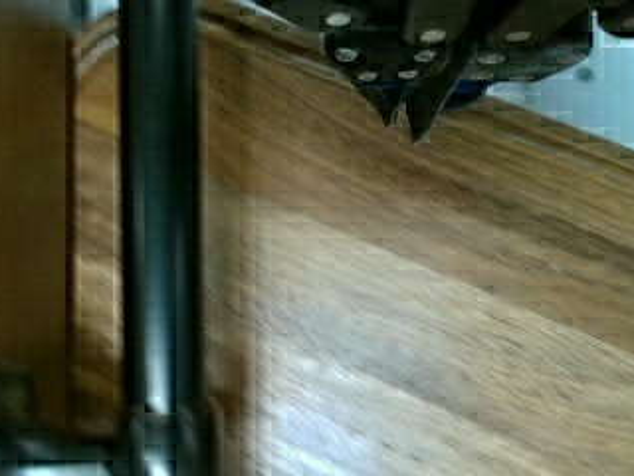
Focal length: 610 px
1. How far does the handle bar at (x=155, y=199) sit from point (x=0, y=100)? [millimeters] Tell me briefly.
As the crow flies, point (x=0, y=100) to the handle bar at (x=155, y=199) is 71 millimeters.
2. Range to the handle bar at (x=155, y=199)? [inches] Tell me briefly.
The handle bar at (x=155, y=199) sits 6.1 inches from the camera.
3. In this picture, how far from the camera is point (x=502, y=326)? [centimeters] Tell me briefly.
In this image, the depth of point (x=502, y=326) is roughly 21.4 centimeters.
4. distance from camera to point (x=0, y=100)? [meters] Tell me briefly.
Point (x=0, y=100) sits 0.183 meters from the camera.
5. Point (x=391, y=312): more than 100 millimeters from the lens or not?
Yes.
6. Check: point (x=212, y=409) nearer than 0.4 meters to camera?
Yes.
